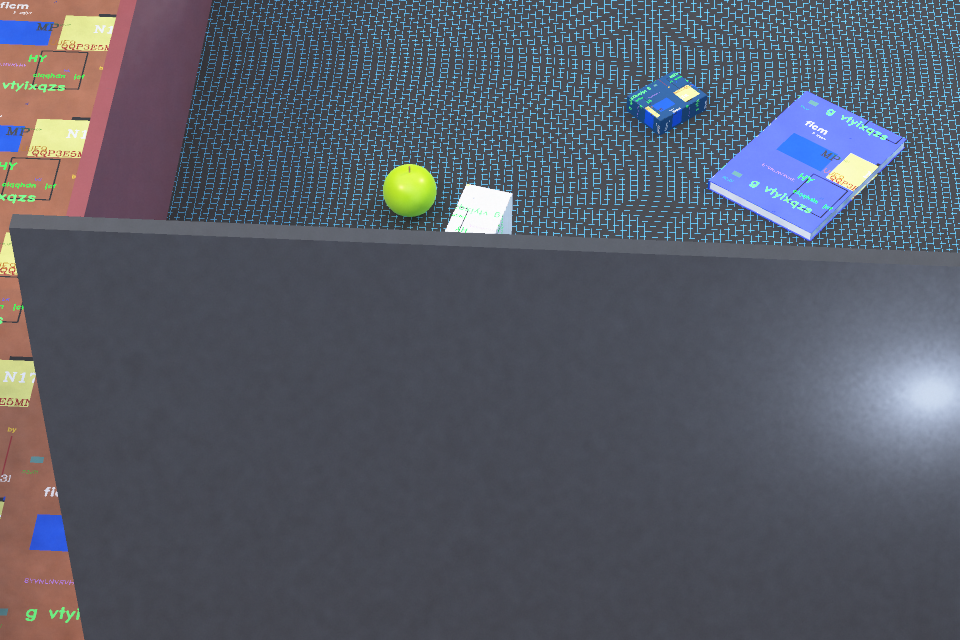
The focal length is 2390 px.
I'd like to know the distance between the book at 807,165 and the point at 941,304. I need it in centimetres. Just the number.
90
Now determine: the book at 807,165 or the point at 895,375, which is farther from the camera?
book at 807,165
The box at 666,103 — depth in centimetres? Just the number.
333
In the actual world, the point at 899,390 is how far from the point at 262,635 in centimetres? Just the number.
83
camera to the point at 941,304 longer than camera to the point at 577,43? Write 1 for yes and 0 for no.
0
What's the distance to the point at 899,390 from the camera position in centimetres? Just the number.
247
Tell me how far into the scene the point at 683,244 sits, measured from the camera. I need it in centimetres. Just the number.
236
